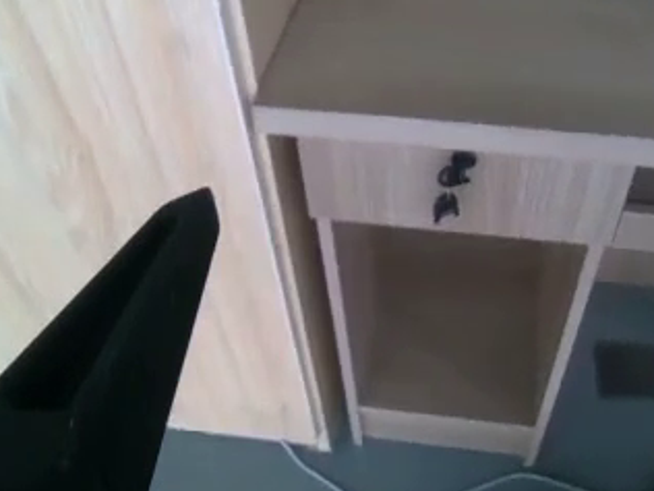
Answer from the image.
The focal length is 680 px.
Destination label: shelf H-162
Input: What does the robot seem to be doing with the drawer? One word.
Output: Opening
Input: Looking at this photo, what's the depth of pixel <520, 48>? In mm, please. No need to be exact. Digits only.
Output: 526
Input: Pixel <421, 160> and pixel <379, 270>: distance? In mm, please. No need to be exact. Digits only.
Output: 405
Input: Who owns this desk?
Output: I can't tell from the photo who owns the desk.
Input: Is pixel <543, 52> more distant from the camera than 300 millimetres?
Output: Yes.
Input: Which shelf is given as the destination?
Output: The destination is shelf H-162.
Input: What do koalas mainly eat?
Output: Koalas mainly eat eucalyptus leaves.
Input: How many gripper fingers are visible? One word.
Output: One
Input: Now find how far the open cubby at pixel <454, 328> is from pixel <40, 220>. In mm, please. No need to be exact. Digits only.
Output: 534
